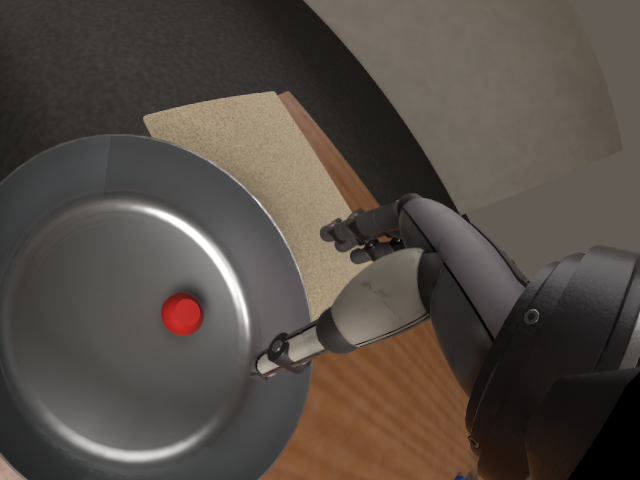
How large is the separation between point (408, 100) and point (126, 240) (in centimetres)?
459.6

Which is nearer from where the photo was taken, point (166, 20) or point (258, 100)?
point (258, 100)

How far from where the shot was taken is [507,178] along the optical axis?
4004mm

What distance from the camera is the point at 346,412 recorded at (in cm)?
47.4

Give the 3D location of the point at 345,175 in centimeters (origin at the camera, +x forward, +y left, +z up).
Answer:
(71.8, -6.7, 17.1)

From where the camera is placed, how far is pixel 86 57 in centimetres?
94.3

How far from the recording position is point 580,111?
8.679 feet

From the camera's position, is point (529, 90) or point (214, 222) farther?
point (529, 90)

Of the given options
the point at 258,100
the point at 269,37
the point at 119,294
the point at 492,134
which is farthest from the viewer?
the point at 492,134

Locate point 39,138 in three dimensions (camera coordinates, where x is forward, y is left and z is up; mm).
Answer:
(742, 1292, 467)

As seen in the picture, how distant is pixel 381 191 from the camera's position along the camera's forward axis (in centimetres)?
272.8

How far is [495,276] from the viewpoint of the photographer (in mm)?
60

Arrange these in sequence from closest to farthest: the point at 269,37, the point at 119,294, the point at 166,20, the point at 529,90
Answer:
1. the point at 119,294
2. the point at 166,20
3. the point at 269,37
4. the point at 529,90

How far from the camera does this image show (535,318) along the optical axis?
0.038 meters

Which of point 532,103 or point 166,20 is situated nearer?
point 166,20

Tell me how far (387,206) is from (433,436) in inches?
34.94

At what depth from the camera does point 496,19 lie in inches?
97.87

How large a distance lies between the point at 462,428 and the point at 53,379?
4.039 ft

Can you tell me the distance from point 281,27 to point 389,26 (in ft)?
6.058

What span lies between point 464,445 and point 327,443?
0.837 m

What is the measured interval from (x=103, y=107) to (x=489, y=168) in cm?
509.3

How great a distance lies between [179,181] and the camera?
1.014 ft

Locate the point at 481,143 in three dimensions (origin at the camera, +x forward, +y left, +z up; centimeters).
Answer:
(385.9, -267.0, 159.5)
